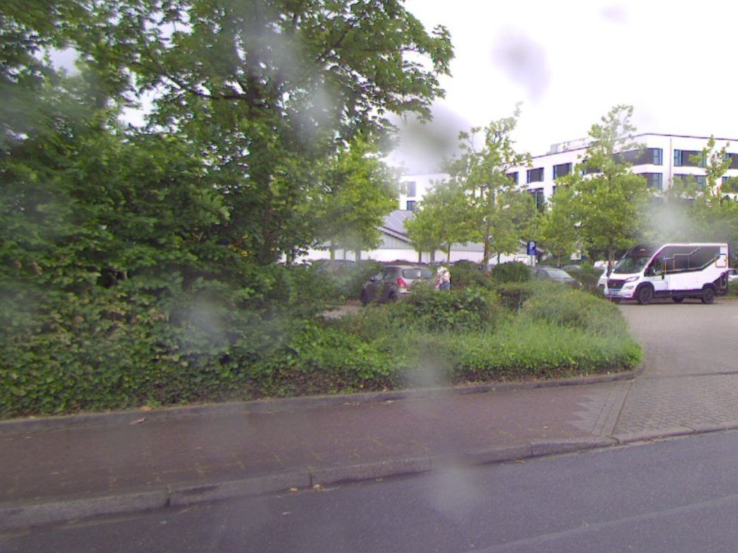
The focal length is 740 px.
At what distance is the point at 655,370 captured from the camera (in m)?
9.94

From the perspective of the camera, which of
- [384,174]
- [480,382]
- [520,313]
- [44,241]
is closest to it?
[44,241]

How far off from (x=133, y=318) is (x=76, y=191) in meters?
1.97

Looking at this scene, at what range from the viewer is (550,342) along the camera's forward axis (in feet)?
32.0

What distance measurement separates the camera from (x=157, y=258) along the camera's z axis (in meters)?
8.06

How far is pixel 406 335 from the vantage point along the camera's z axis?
9.78 m

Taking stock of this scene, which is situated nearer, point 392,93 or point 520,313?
point 392,93

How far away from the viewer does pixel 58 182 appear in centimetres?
802

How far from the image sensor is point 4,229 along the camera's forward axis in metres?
7.58

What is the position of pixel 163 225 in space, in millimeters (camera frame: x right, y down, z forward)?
(-2173, -530, 8492)

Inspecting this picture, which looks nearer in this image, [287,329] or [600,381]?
[287,329]

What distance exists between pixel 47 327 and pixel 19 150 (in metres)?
2.13

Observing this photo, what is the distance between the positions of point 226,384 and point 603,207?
27.2m

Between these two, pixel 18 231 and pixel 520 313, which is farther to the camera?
pixel 520 313

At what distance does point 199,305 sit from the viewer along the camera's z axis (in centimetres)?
799

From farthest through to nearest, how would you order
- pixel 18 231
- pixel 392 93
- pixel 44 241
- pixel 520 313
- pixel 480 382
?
pixel 520 313 > pixel 392 93 > pixel 480 382 > pixel 18 231 > pixel 44 241

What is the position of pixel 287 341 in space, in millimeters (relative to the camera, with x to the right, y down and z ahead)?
(-848, 676, 8336)

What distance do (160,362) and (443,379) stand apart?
123 inches

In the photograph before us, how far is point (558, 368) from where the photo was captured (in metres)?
9.42

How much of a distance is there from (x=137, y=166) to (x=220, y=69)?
2.14m

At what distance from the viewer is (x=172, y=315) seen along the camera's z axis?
8.05m

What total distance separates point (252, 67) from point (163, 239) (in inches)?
88.5

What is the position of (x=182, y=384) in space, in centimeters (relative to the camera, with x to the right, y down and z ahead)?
(-182, 104, 787)
